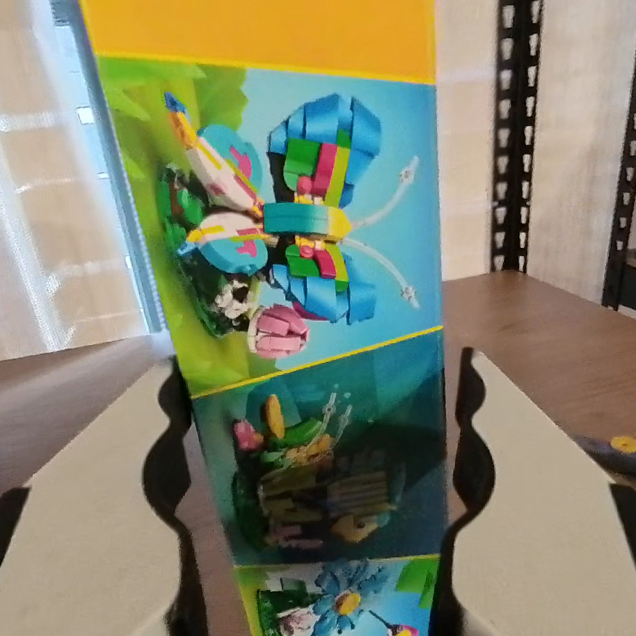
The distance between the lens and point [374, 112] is 10.8cm.
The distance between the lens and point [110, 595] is 6.8cm.
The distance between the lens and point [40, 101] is 59.0cm.
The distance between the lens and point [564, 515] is 8.0cm.
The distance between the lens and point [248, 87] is 10.5cm.
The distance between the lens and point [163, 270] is 11.4cm.
